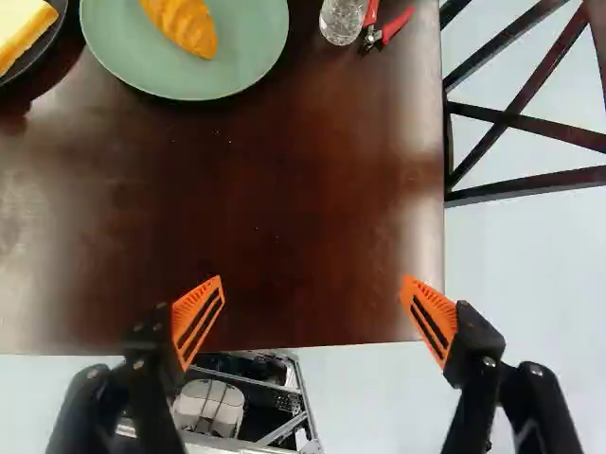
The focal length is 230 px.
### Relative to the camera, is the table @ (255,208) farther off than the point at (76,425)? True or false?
true

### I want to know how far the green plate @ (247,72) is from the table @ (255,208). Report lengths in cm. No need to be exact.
about 18 cm

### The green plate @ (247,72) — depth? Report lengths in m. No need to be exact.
about 0.29 m

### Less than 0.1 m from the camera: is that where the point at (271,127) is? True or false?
false

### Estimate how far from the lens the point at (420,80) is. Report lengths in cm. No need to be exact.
about 35 cm

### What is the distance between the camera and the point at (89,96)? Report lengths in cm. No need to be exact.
about 27 cm

